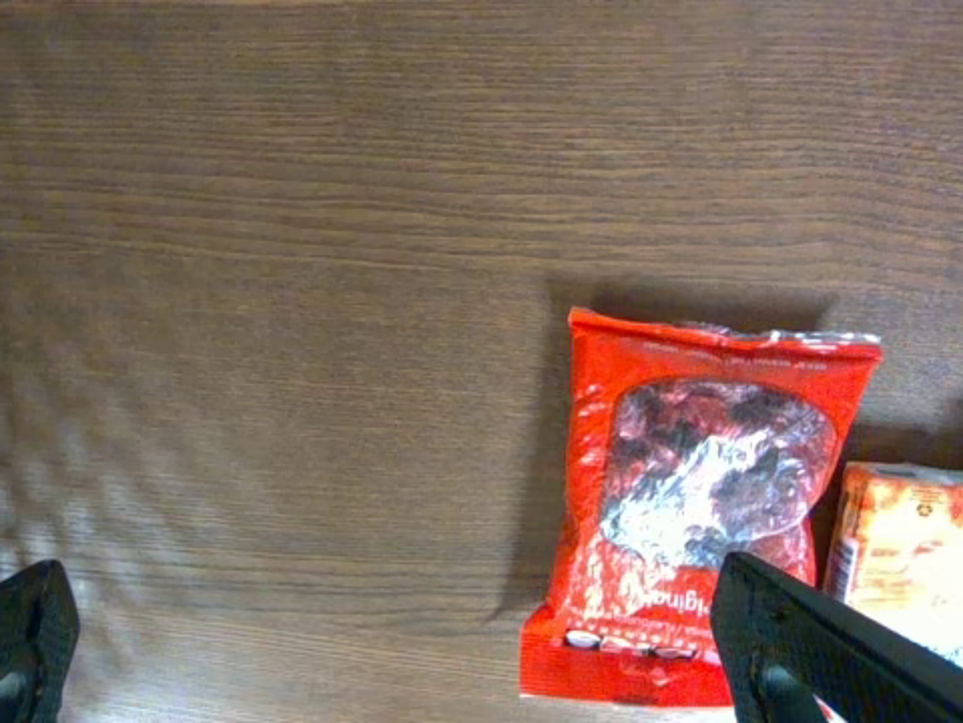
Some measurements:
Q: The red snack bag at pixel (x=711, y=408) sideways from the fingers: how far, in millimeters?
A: 117 right
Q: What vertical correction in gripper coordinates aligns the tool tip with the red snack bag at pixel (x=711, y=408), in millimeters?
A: 51 down
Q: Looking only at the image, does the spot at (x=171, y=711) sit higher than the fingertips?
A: no
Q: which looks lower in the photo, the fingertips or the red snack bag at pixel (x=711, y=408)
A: the fingertips
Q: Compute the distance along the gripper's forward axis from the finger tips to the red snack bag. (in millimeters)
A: 141
